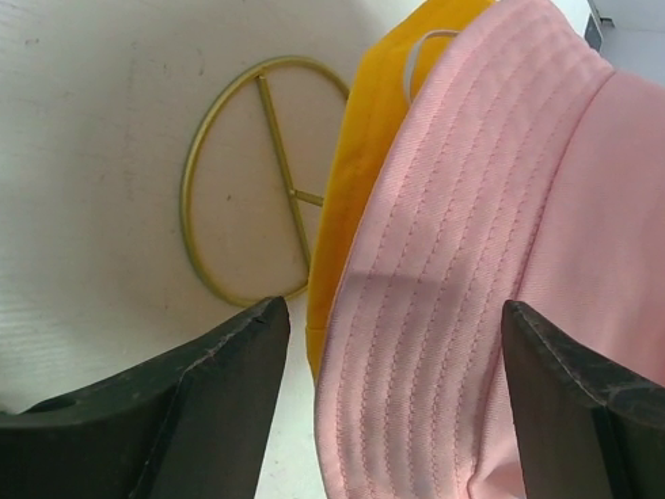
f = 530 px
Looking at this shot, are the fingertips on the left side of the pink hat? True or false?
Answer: True.
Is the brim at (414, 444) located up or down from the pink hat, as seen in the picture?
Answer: down
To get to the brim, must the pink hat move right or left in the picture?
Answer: left
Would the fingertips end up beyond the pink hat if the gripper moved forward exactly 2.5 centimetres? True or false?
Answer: False.
